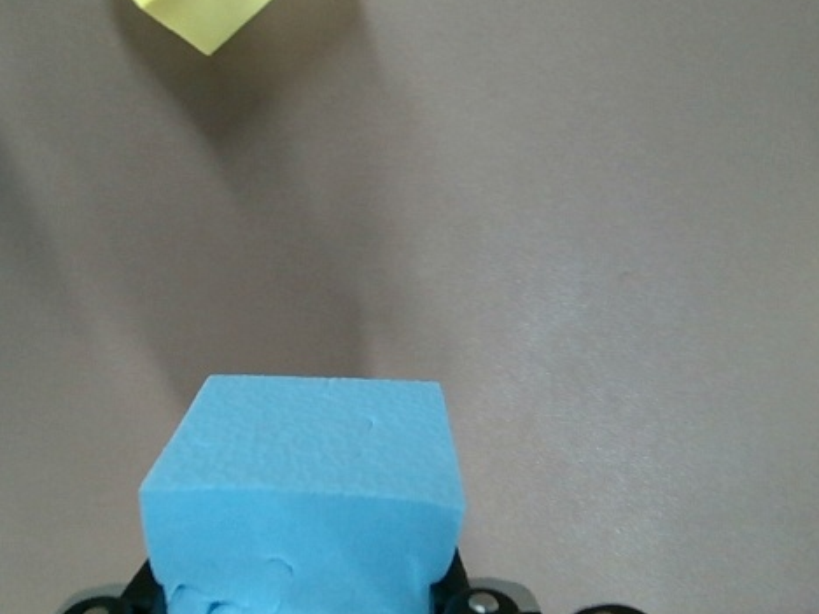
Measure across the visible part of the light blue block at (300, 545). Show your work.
Physical size ≈ 5.5 cm
Opposite edges: (147, 545), (454, 545)
Size in pixels = 454 - 147 = 307 px
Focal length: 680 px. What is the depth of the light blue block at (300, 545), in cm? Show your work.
Distance = focal length * physical size / size in pixels = 680 * 5.5 / 307 = 12.2 cm
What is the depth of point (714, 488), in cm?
23.3
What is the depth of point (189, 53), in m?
0.226
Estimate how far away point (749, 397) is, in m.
0.228
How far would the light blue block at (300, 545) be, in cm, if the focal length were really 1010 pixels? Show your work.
Distance = focal length * physical size / size in pixels = 1010 * 5.5 / 307 = 18.1 cm
